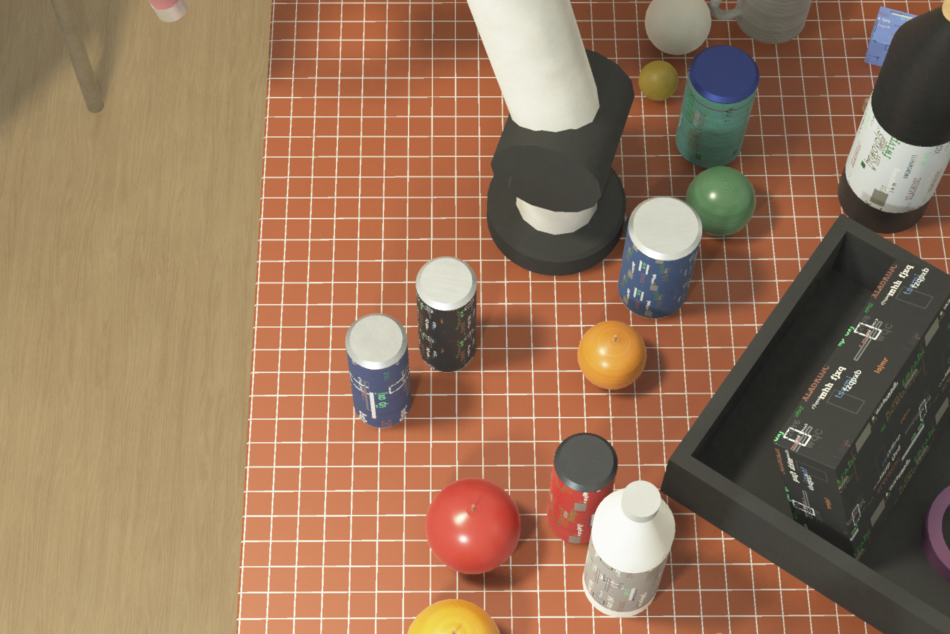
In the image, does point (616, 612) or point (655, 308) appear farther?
point (655, 308)

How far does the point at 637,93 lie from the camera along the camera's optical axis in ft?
5.70

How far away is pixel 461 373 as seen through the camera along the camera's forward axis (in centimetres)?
159.3

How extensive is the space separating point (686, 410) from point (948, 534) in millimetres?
256

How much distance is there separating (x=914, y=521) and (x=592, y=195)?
40.8cm

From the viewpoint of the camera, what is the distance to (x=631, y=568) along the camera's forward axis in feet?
4.50

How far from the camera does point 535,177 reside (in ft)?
4.95

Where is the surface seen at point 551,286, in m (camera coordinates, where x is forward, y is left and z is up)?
(1.635, -0.073, 0.029)

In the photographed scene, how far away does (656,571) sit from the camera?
1399mm

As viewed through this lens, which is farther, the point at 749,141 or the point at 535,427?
the point at 749,141

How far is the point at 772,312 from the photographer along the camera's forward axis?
1.54 metres

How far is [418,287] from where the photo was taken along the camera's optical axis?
1485mm

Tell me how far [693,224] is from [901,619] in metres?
0.38

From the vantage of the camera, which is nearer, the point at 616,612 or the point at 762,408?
the point at 616,612

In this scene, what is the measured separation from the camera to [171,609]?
2.42 meters

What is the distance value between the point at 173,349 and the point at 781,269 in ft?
4.02

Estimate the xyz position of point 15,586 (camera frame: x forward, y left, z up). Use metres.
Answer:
(2.437, 0.652, -0.383)
